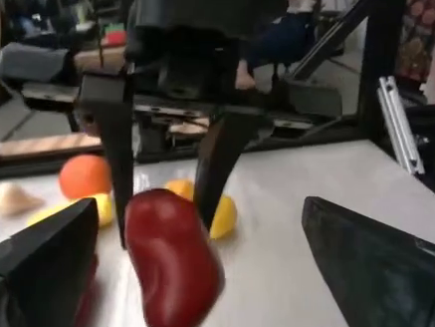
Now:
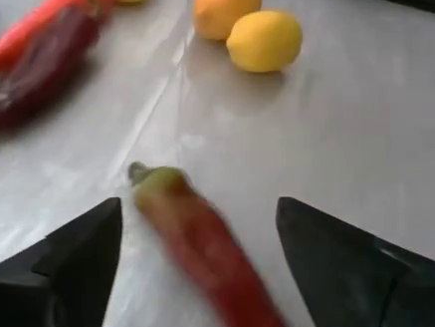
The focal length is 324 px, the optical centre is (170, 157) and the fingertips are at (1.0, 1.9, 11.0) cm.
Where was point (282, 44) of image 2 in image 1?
[227, 212]
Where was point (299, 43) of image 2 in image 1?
[235, 207]
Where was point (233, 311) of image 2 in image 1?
out of view
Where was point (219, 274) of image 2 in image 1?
out of view
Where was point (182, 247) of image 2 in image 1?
out of view
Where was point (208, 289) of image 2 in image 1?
out of view
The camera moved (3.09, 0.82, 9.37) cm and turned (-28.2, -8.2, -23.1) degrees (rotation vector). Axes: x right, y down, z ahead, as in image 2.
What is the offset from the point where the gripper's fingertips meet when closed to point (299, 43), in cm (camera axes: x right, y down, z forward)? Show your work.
Match in image 1: (235, 207)
Lens distortion: small
With the camera's turn undone = (235, 207) rotated by (28.2, 8.2, 23.1) degrees = (294, 80)
Shift in y = 80 - 43 = 37 px
Pixels from centre = 80 - 157 = -77 px
Depth = (focal length × move down - pixels from centre × move ahead) / shift = (324 × 0.82 - (-77) × 9.37) / 37 = (265.68 - (-721.49)) / 37 = 987.17 / 37 = 26.7 cm
Right of the camera = (x - centre x) × depth / focal length = (299 - 170) × 26.7 / 324 = 10.6 cm
Down from the camera = (y - centre y) × depth / focal length = (43 - 157) × 26.7 / 324 = -9.4 cm
Offset = (right, down, depth) - fingertips = (10.6, -9.4, 26.7) - (1.0, 1.9, 11.0) = (9.6, -11.3, 15.7) cm
Between the fingers? no
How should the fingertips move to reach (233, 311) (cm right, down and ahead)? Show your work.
Match in image 1: out of view, so can't triangulate
Depth by eye ≈ 16.0 cm
Right of the camera = (x - centre x) × depth / focal length = (233 - 170) × 16.0 / 324 = 3.1 cm
Down from the camera = (y - centre y) × depth / focal length = (311 - 157) × 16.0 / 324 = 7.6 cm
Offset = (right, down, depth) - fingertips = (3.1, 7.6, 16.0) - (1.0, 1.9, 11.0) = (2.1, 5.7, 5.0) cm
Between the fingers? no
